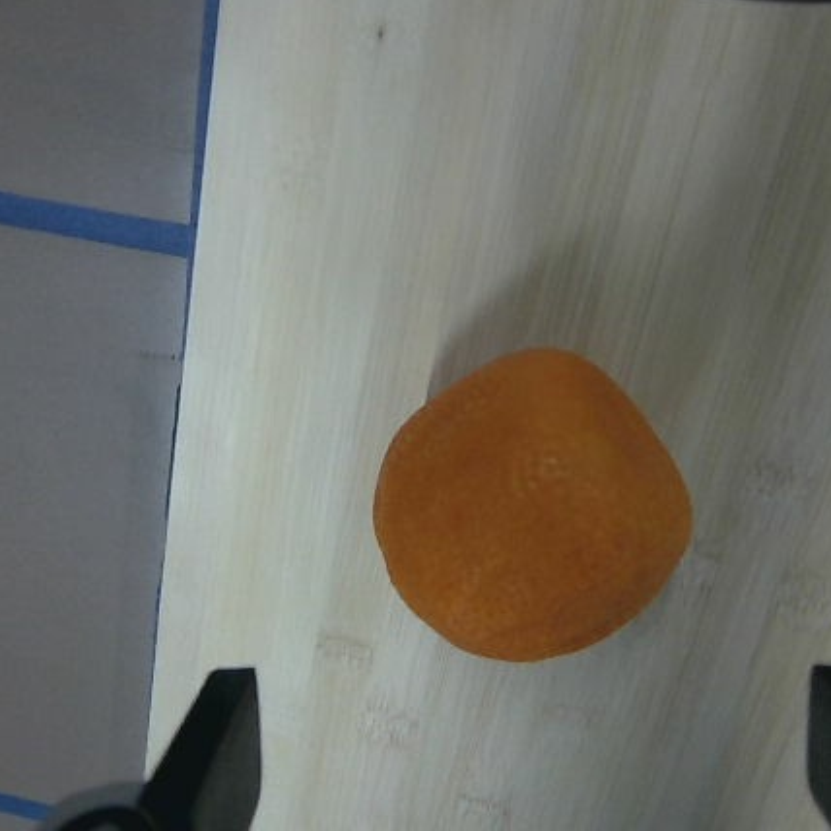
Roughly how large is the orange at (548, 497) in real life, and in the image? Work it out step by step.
True size ~ 7.3 cm
Endpoints: (403, 595), (651, 429)
Apparent size = sqrt((651 - 403)**2 + (595 - 429)**2) = 298 px
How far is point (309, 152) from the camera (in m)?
0.246
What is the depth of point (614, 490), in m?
0.199
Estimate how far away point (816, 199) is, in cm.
23.6
